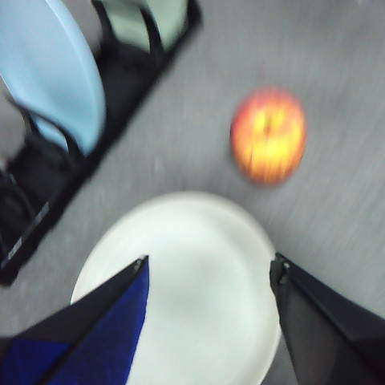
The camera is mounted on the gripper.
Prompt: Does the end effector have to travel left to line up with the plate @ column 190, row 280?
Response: Yes.

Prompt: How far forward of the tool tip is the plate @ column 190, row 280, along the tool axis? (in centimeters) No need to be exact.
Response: 18

